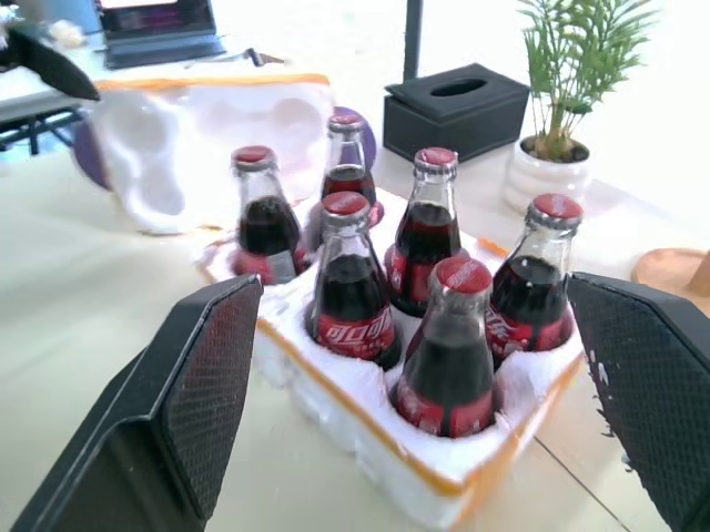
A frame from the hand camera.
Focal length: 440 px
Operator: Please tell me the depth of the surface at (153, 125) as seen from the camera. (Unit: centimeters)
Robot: 44.3 centimeters
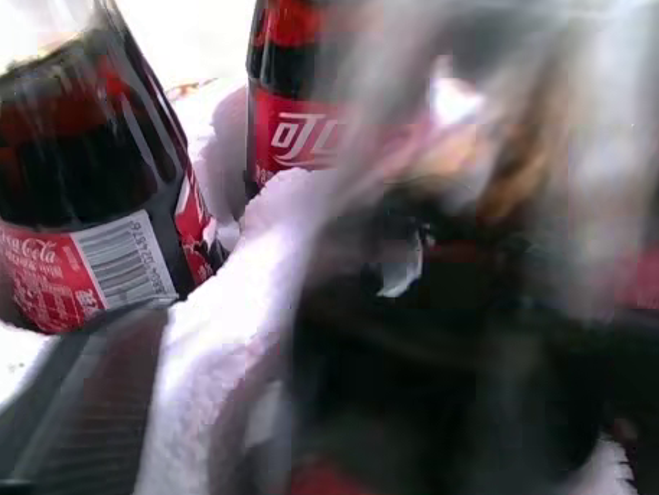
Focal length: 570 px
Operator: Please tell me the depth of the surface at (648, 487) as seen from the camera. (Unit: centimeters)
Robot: 7.7 centimeters
